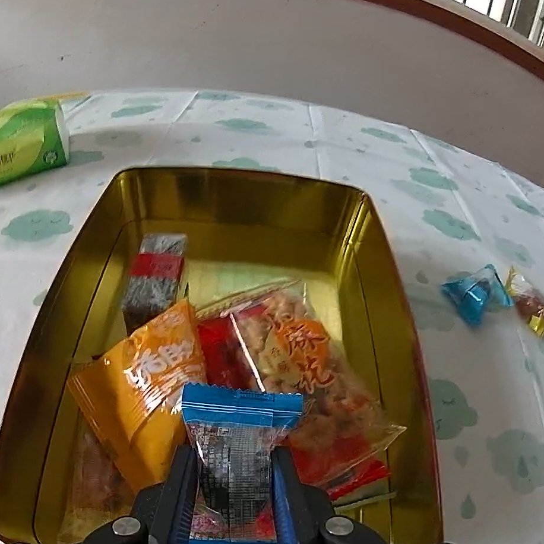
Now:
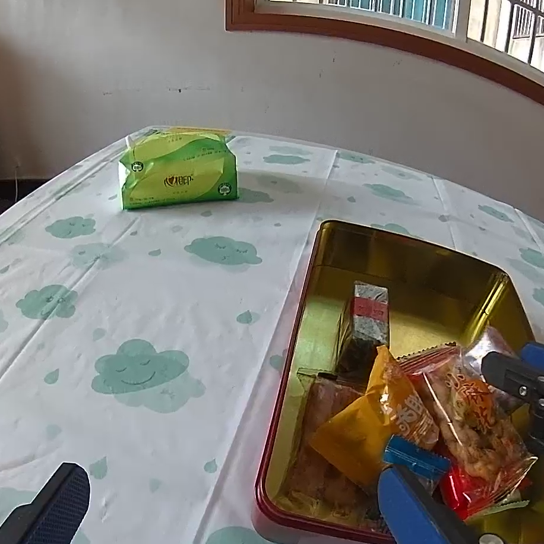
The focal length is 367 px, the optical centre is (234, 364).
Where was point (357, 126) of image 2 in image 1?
[246, 68]
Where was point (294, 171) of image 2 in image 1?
[140, 122]
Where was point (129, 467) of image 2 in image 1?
out of view
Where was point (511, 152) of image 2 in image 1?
[417, 79]
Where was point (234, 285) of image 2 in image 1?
[38, 264]
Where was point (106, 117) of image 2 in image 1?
out of view
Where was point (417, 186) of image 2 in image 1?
[285, 116]
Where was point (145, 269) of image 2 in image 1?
out of view
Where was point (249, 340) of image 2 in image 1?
hidden
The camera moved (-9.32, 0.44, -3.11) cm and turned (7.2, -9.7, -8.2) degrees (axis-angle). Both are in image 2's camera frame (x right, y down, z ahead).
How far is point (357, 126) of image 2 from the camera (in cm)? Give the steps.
Match in image 1: (246, 68)
Lens distortion: too large to triangulate
Estimated depth ≈ 96.9 cm
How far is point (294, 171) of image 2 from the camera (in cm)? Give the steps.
Match in image 1: (140, 122)
Lens distortion: too large to triangulate
Estimated depth ≈ 45.3 cm
